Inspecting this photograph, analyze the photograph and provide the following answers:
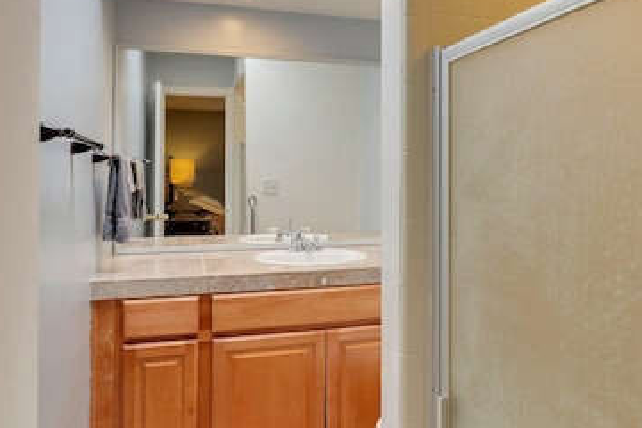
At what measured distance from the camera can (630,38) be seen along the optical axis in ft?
2.19

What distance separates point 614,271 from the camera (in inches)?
28.2

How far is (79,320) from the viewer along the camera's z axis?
5.40 ft

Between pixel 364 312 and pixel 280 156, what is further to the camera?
pixel 280 156

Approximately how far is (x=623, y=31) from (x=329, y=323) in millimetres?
1574

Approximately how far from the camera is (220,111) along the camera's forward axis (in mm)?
2550

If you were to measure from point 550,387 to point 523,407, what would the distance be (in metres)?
0.09

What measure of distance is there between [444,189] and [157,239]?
1738 mm

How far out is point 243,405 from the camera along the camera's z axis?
6.56ft

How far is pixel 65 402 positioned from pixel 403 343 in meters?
0.90

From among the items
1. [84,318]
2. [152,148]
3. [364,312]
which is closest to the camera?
[84,318]

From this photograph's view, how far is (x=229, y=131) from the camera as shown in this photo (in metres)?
2.57

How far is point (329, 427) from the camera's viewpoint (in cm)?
207

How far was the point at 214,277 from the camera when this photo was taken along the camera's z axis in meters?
1.95

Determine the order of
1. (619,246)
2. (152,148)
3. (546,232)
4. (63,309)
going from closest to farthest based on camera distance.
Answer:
(619,246) → (546,232) → (63,309) → (152,148)

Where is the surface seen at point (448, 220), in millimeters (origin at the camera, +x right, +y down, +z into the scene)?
(288, 11, 1133)

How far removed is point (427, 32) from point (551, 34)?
38cm

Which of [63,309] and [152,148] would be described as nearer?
[63,309]

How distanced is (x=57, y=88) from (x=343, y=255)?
1423mm

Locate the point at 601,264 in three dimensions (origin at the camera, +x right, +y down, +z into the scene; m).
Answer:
(0.42, 0.07, 0.73)

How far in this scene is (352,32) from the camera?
258 cm

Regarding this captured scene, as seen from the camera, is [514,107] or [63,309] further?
[63,309]

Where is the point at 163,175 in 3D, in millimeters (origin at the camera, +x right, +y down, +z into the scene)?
(-748, -194, 2525)
